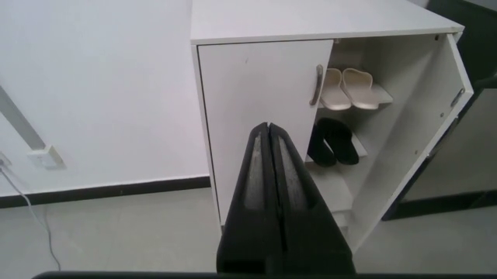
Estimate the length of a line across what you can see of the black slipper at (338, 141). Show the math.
Actual span ≈ 9.7 cm
Edges: (329, 146), (351, 134)
Span in pixels = √((351 - 329)² + (146 - 134)²) = 25 px
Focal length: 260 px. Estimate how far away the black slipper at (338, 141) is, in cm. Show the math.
Distance = focal length · actual span / span in pixels = 260 · 9.7 / 25 = 100.9 cm
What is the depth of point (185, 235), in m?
1.088
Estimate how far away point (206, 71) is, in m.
0.496
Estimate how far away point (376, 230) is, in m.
1.110
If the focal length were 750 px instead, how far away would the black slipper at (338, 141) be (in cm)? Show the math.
Distance = focal length · actual span / span in pixels = 750 · 9.7 / 25 = 291.0 cm
